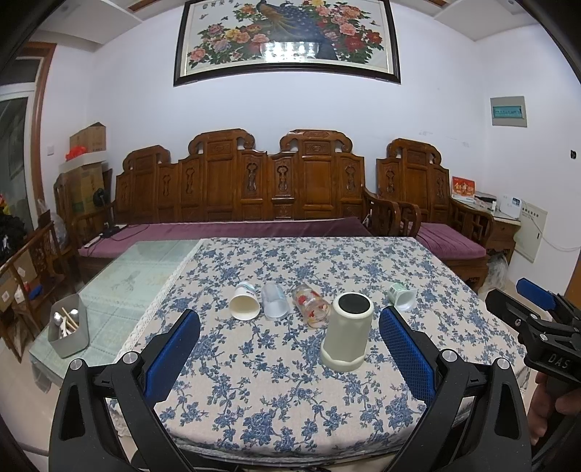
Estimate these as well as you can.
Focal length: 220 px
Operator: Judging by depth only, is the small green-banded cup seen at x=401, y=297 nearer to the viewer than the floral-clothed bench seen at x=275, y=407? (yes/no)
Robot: No.
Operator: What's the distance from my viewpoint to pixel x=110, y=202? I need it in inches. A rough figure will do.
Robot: Pixel x=110, y=202 sits about 60 inches away.
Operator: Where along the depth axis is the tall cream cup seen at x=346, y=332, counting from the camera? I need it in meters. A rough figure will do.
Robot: 0.33 meters, roughly.
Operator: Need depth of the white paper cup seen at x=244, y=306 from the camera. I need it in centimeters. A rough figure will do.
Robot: Roughly 49 centimeters from the viewpoint.
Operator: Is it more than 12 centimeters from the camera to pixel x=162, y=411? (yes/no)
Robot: Yes.
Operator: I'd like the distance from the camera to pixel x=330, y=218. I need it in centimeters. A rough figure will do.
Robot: It's 158 centimeters away.
